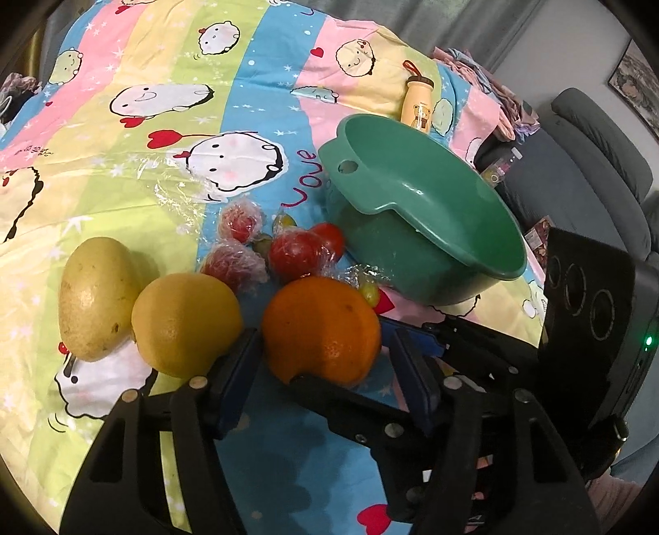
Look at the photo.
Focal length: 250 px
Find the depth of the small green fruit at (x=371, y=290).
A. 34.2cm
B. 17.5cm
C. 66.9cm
B. 17.5cm
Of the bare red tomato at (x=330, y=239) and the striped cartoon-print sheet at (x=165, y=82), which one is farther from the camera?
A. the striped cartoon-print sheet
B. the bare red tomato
A. the striped cartoon-print sheet
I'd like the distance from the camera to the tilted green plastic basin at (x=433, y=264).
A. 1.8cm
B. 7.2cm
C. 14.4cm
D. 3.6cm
C. 14.4cm
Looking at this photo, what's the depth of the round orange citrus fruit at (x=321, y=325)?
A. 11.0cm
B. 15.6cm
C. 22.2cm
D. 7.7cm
A. 11.0cm
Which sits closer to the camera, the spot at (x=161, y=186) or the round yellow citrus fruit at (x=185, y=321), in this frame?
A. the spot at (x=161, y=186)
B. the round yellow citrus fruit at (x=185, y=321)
B. the round yellow citrus fruit at (x=185, y=321)
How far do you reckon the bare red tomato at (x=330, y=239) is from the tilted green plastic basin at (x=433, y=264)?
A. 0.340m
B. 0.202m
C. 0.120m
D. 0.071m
D. 0.071m
